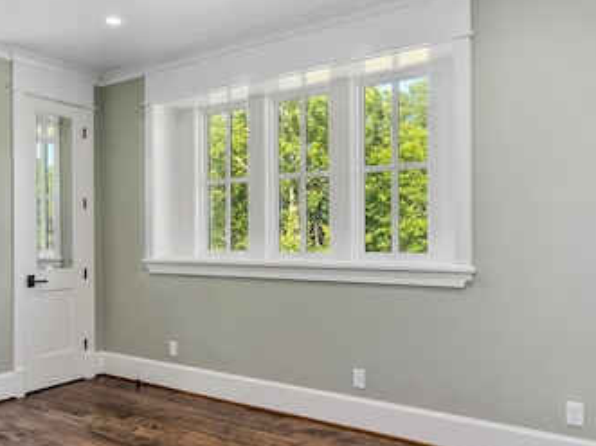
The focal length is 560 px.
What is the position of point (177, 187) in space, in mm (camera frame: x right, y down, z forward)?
(-1066, -303, 4774)

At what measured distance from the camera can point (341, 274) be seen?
12.3ft

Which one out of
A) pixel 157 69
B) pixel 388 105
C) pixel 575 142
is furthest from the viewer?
pixel 157 69

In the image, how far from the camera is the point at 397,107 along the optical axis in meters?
3.79

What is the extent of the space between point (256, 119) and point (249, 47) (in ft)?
1.71

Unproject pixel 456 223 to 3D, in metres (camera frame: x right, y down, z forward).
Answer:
(0.88, 0.01, 3.35)

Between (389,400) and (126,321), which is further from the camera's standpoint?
(126,321)

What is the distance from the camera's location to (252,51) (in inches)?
161

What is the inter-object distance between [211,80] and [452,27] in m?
1.76

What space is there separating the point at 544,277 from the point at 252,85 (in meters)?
2.30

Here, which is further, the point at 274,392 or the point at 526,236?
the point at 274,392

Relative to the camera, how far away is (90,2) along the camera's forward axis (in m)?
3.40

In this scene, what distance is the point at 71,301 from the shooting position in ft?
15.0

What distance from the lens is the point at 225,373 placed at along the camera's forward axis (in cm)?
421

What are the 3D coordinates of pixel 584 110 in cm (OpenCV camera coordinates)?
(142, -56, 309)

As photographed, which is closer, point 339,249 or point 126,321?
point 339,249

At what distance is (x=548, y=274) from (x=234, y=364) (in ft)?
7.28

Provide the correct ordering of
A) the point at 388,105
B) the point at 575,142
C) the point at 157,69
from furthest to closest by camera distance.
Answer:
the point at 157,69 → the point at 388,105 → the point at 575,142

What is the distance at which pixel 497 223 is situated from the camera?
327 cm

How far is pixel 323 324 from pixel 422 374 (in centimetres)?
72

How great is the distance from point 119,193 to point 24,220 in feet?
2.94

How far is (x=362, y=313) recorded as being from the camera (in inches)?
145

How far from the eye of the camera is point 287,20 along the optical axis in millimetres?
3845
